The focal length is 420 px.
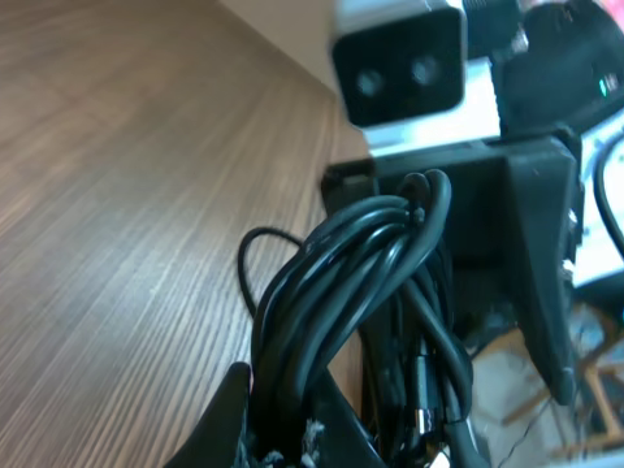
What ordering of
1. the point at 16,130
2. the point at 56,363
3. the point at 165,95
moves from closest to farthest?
the point at 56,363
the point at 16,130
the point at 165,95

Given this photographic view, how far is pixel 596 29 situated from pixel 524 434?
221.8cm

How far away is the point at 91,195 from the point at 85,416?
188 millimetres

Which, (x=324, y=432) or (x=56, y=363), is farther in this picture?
(x=56, y=363)

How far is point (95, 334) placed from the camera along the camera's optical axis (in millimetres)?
295

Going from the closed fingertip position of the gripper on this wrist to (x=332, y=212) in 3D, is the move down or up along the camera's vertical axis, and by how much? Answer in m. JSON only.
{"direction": "up", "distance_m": 0.042}

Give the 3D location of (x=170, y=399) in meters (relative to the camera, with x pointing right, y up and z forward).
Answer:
(-0.105, -0.123, 0.304)

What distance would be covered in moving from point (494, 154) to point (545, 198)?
0.082ft

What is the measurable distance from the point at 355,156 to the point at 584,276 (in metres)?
0.451

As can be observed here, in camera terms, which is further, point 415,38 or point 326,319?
point 415,38

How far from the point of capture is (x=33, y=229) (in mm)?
308

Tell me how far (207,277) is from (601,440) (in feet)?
8.026

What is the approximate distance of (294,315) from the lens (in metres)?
0.090

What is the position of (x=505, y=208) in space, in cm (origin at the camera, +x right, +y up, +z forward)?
(6.5, 0.9, 14.7)

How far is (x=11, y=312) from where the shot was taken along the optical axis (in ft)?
0.878

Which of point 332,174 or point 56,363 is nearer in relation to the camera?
point 332,174

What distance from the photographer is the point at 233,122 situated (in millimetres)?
564

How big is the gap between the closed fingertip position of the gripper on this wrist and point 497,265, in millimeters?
108

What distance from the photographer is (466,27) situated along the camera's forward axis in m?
0.135

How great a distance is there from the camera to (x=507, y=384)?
2154mm

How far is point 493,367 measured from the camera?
2160 millimetres

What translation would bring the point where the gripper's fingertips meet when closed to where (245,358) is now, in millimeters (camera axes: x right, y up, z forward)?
(-51, -75, 271)

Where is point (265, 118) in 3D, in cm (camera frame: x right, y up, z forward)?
(-7.0, 17.2, 62.6)

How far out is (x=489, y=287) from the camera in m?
0.172

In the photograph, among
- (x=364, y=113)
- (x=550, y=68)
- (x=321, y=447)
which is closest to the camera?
(x=321, y=447)

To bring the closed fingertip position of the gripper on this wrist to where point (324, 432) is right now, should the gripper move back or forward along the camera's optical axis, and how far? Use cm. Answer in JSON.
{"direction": "back", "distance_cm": 3.2}

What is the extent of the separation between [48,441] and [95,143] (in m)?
0.269
